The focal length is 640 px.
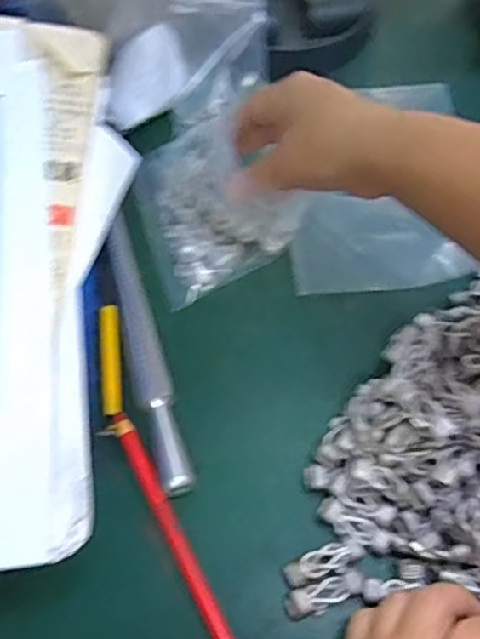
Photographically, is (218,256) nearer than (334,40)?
Yes

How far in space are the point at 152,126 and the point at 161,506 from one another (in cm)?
31.2

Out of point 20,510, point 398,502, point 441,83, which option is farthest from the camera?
point 441,83

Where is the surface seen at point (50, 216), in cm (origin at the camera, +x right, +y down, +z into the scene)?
(-10.8, -5.8, 37.2)

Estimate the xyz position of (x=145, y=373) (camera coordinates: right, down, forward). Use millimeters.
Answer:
(-63, 37, 426)

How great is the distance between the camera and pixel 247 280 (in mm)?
468

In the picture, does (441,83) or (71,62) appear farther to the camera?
(441,83)

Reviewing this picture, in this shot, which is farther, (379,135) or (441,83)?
(441,83)

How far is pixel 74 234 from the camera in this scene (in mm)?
374

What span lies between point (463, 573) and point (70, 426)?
236 millimetres

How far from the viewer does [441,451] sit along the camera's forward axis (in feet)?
1.237

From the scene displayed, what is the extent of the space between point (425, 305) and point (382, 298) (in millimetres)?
31

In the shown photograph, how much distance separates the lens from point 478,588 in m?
0.354

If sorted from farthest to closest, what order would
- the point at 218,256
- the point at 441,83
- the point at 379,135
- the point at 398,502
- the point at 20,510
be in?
the point at 441,83, the point at 218,256, the point at 398,502, the point at 379,135, the point at 20,510

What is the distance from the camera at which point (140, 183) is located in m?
0.513

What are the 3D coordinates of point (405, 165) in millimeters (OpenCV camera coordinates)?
(84, -77, 335)

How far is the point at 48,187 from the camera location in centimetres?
37.9

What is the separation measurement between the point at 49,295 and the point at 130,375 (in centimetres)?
9.8

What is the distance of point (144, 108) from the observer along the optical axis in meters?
0.530

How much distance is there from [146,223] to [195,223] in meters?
0.038

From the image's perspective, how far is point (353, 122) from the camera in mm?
349

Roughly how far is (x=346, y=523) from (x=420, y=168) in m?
0.207

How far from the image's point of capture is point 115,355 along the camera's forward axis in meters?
0.437
